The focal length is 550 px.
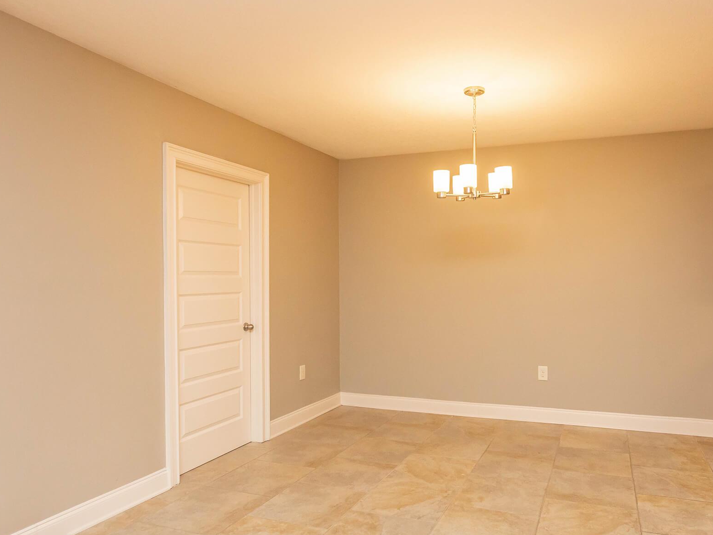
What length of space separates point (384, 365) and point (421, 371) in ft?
1.27

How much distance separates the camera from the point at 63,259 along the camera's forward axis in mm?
2884

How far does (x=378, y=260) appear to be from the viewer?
5.43 meters

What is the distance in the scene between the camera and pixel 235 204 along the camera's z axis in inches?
165

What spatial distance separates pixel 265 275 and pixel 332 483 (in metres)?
1.71

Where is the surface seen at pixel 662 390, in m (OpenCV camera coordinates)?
(2.56, 1.03, 4.31)

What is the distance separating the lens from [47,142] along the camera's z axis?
283cm

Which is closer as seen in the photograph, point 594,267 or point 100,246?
point 100,246

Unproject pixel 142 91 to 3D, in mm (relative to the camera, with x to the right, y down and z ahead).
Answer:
(-1241, -1030, 3362)

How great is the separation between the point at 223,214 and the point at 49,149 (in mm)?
1362

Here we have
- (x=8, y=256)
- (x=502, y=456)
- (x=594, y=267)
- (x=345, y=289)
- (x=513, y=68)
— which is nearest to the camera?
(x=8, y=256)

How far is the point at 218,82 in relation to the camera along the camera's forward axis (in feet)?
11.3

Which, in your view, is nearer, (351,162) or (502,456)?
(502,456)

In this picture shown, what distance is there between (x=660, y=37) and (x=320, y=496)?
122 inches

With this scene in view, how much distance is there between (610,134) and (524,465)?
280 cm

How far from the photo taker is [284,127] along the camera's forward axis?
4426mm

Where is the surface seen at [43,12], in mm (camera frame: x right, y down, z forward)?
(-1411, -1155, 2653)

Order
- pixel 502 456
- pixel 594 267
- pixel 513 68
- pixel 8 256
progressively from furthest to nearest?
pixel 594 267 > pixel 502 456 > pixel 513 68 > pixel 8 256

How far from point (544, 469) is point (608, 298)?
1.72 m

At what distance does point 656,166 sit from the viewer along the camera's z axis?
4363 mm

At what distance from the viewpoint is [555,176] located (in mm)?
4701

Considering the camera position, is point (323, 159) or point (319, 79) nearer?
point (319, 79)

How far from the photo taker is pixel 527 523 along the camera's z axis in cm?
276
